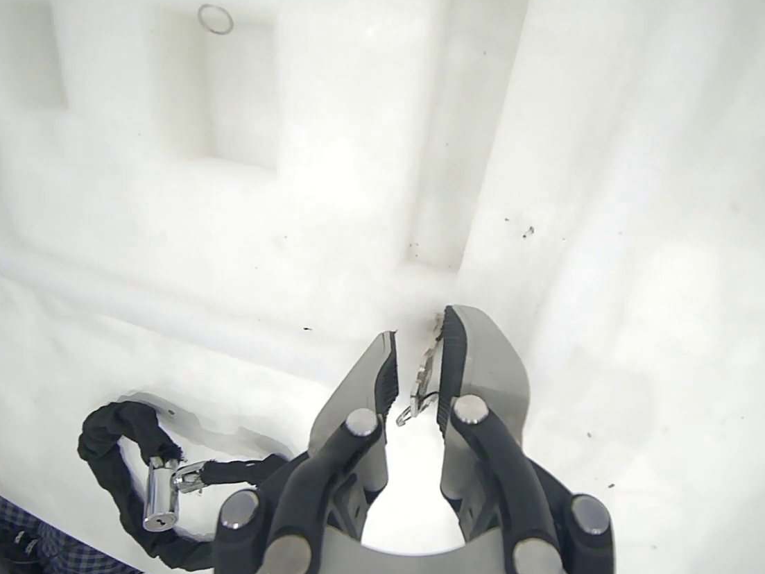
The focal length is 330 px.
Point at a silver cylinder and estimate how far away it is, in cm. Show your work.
Position in the image: (161, 495)
Edges: (158, 531), (165, 462)
Size in pixels = √((165 − 158)² + (531 − 462)²) = 69 px
Actual size ≈ 4.1 cm
Depth = focal length × actual size ÷ size in pixels = 330 × 4.1 ÷ 69 = 19.6 cm
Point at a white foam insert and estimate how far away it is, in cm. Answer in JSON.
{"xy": [648, 175], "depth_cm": 9.3}
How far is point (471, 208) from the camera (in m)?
0.113
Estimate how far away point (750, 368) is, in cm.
14.2
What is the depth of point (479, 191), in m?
0.110
